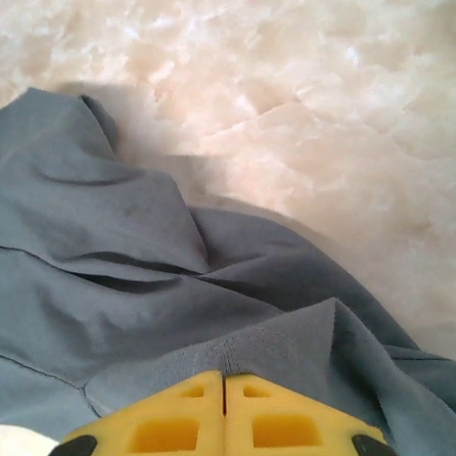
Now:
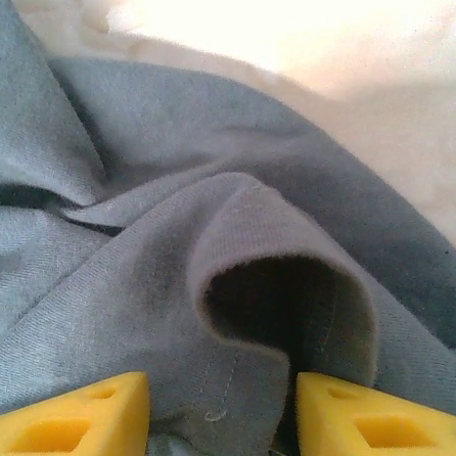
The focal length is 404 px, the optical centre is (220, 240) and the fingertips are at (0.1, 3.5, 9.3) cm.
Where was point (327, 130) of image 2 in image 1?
[315, 244]
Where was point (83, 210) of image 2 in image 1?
[204, 276]
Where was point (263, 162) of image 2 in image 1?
[285, 257]
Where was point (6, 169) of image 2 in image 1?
[167, 255]
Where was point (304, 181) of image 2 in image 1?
[303, 266]
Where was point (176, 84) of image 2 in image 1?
[244, 221]
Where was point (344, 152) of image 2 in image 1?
[323, 254]
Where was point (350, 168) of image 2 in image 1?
[326, 261]
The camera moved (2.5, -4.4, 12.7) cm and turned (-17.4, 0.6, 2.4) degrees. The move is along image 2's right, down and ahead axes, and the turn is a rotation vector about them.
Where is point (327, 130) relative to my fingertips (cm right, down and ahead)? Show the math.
Match in image 1: (315, 244)
Lens distortion: small, but the parallax is too slight for a reliable depth
Estimated depth: about 12.6 cm
Right of the camera = (x - centre x) * depth / focal length = (327 - 220) * 12.6 / 404 = 3.3 cm
Down from the camera = (y - centre y) * depth / focal length = (130 - 240) * 12.6 / 404 = -3.4 cm
From the fingertips = (right, down, depth) - fingertips = (3.3, -3.4, 12.6) - (0.1, 3.5, 9.3) = (3.2, -6.9, 3.3) cm
Between the fingers? no
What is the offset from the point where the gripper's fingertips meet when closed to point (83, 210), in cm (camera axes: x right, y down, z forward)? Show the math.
Match in image 1: (204, 276)
Lens distortion: small
Without the rotation = (204, 276) rotated by (17.4, -0.6, -2.4) degrees = (198, 153)
Shift in x = 198 - 83 = 115 px
Pixels from centre = 198 - 220 = -22 px
Depth = (focal length * move right - pixels from centre * move ahead) / shift = (404 * 2.5 - (-22) * 12.7) / 115 = (1010 - (-279.4)) / 115 = 1289.4 / 115 = 11.2 cm
Right of the camera = (x - centre x) * depth / focal length = (83 - 220) * 11.2 / 404 = -3.8 cm
Down from the camera = (y - centre y) * depth / focal length = (210 - 240) * 11.2 / 404 = -0.8 cm
From the fingertips = (right, down, depth) - fingertips = (-3.8, -0.8, 11.2) - (0.1, 3.5, 9.3) = (-3.9, -4.3, 1.9) cm
Between the fingers? no
